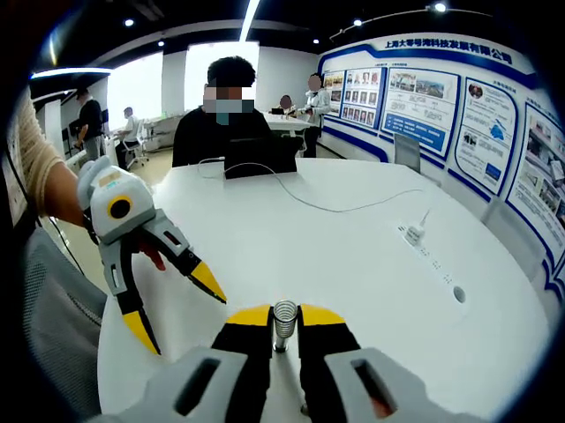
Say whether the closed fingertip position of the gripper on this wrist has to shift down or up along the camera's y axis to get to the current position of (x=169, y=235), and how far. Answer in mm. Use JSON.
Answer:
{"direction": "up", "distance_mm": 42}

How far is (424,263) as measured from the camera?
0.29 metres

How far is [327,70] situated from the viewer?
3189mm

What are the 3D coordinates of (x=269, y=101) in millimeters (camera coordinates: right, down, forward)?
(-389, -2784, 3813)

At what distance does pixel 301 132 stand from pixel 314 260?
217.8 cm

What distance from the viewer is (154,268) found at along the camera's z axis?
237 millimetres

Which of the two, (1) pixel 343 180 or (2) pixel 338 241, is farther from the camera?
(1) pixel 343 180

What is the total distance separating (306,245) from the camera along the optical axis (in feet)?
1.04

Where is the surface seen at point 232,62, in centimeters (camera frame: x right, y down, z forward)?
(-16.5, -48.3, 40.6)

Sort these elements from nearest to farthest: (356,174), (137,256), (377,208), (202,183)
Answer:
(137,256) < (377,208) < (202,183) < (356,174)

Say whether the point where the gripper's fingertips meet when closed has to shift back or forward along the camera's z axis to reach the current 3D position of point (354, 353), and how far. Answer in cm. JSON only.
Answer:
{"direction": "back", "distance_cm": 7.5}

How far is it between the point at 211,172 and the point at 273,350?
0.54 metres

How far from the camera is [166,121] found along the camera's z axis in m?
3.29

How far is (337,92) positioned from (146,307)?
13.777 ft

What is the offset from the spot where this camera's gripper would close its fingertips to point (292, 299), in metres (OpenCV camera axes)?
(0.005, 0.045, 0.103)

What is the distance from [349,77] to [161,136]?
14.214 feet

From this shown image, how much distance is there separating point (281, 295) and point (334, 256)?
0.377 ft

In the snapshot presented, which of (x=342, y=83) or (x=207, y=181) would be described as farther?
(x=342, y=83)

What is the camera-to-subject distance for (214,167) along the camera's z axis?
59.0cm

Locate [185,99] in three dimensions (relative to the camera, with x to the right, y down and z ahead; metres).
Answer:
(-2.319, -2.763, 3.200)

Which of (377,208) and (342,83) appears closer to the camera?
(377,208)

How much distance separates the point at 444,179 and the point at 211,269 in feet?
7.46

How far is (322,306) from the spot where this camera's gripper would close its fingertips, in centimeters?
11.7

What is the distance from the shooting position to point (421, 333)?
172mm

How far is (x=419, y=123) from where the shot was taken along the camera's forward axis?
1.61 m

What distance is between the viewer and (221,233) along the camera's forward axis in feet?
1.07

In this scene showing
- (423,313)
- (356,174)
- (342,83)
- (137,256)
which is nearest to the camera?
(423,313)
